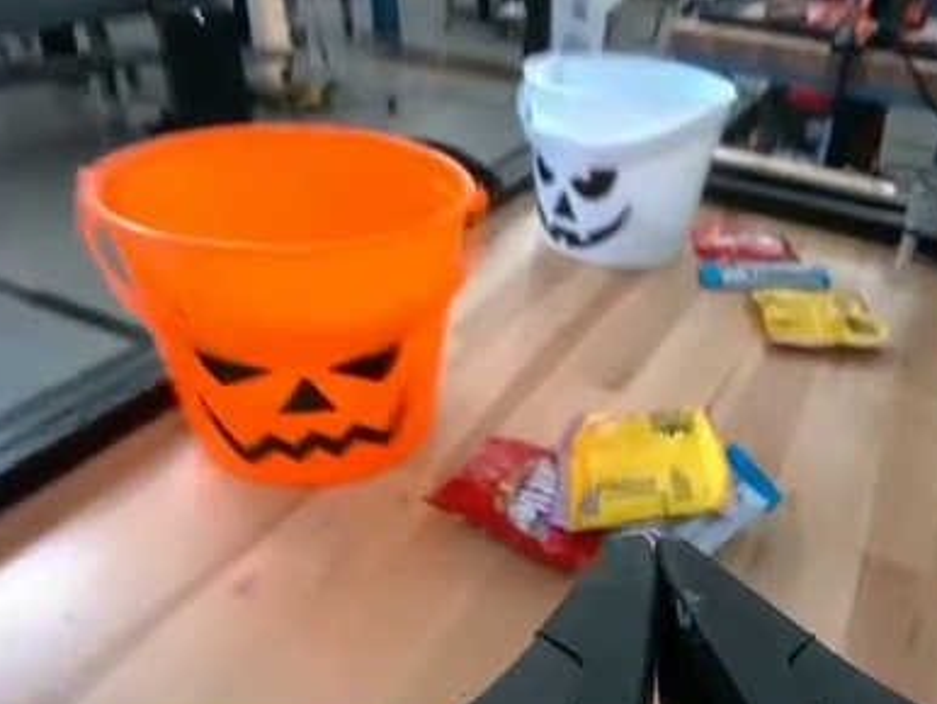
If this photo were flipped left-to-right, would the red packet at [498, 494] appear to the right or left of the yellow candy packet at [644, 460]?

right

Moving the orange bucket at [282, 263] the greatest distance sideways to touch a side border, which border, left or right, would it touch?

right

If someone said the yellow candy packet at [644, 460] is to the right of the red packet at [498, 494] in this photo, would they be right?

yes

